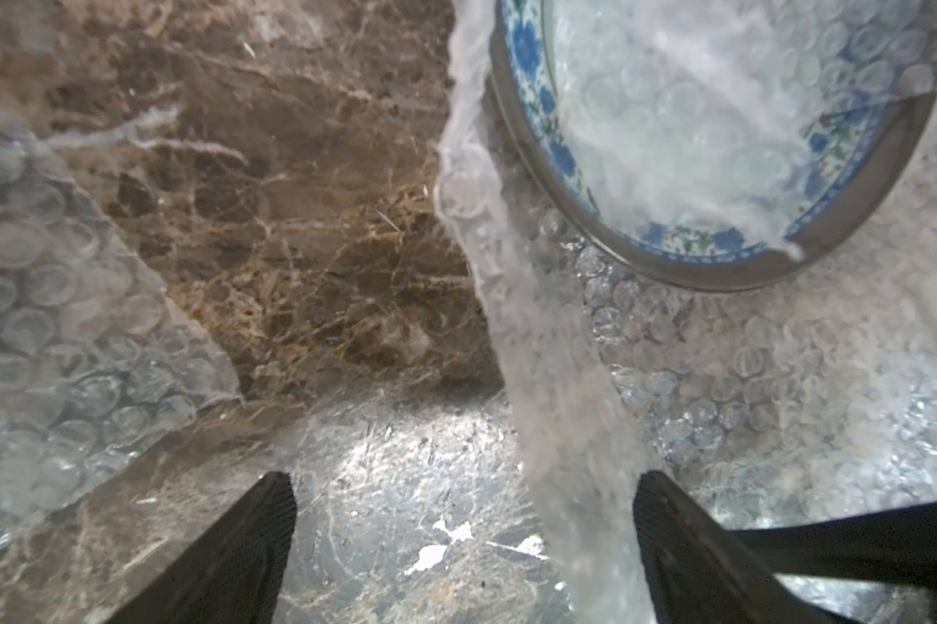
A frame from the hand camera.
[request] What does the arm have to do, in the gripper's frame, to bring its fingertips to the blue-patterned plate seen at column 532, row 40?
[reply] Right: 2 centimetres, then up: 9 centimetres, then forward: 6 centimetres
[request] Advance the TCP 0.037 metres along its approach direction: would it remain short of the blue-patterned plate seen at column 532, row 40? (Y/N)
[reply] Y
